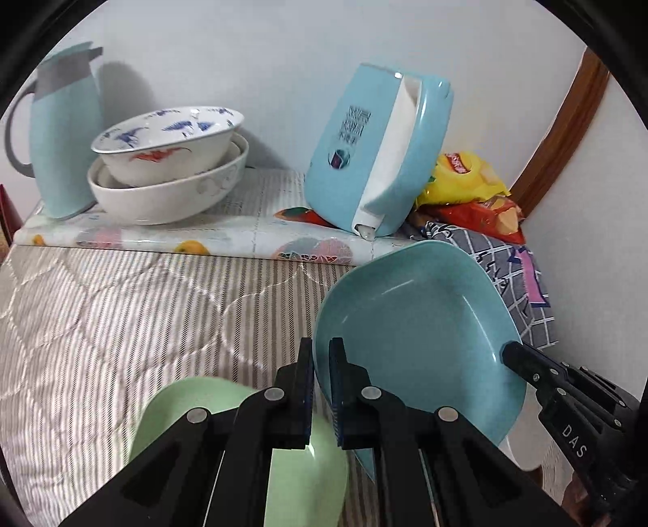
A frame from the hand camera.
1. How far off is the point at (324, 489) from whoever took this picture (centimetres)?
12.7 cm
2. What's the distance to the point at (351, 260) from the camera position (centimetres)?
26.1 cm
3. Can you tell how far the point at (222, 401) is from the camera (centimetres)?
14.9 cm
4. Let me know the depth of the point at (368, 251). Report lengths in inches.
10.3 in
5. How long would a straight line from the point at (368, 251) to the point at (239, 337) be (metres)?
0.156 m
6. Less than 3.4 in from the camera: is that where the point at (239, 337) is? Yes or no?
no
